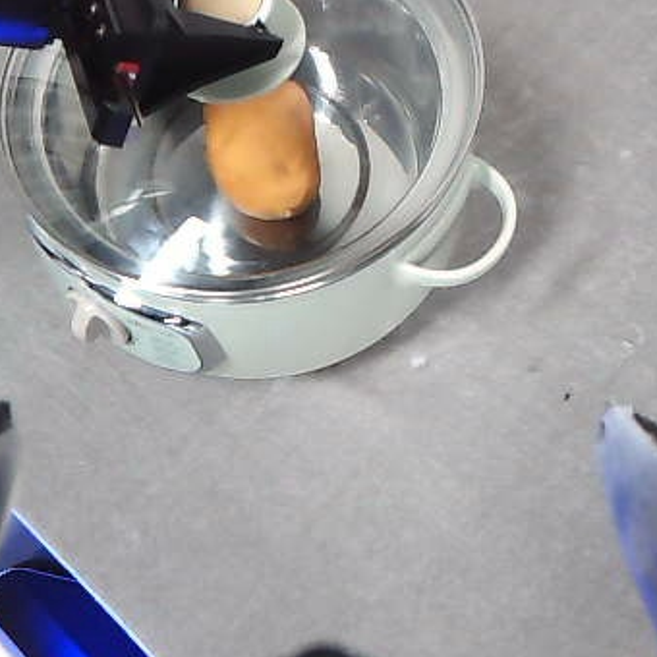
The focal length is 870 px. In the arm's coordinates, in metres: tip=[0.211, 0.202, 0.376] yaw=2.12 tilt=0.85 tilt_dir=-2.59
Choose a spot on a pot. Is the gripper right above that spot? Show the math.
Pot: pixel (279, 327)
Going straight down, the gripper lands at: (308, 625)
Error right in the picture ≈ -0.015 m
Error up in the picture ≈ 0.124 m
Picture right, in the arm's axes = (cos(yaw), sin(yaw)) = (cos(2.12), sin(2.12)) = (-0.522, 0.853)
Picture up, in the arm's axes = (-sin(yaw), cos(yaw)) = (-0.853, -0.522)
Move = error right · picture right + error up · picture up = -0.015 · (-0.522, 0.853) + 0.124 · (-0.853, -0.522) = (-0.098, -0.078) m
Goal = tip + move = (0.211, 0.202) + (-0.098, -0.078) = (0.113, 0.124) m
Distance to move = √((-0.098)² + (-0.078)²) = 0.125 m
Lined up (within 0.02 m)? 0.125 ≥ 0.02, so no
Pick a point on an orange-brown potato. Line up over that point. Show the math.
Orange-brown potato: pixel (261, 151)
Going straight down, the gripper lands at: (308, 625)
Error right in the picture ≈ -0.026 m
Error up in the picture ≈ 0.221 m
Picture right, in the arm's axes = (cos(yaw), sin(yaw)) = (cos(2.12), sin(2.12)) = (-0.522, 0.853)
Picture up, in the arm's axes = (-sin(yaw), cos(yaw)) = (-0.853, -0.522)
Move = error right · picture right + error up · picture up = -0.026 · (-0.522, 0.853) + 0.221 · (-0.853, -0.522) = (-0.175, -0.138) m
Goal = tip + move = (0.211, 0.202) + (-0.175, -0.138) = (0.036, 0.064) m
Distance to move = √((-0.175)² + (-0.138)²) = 0.223 m
Already lined up (within 0.02 m)? 0.223 ≥ 0.02, so no
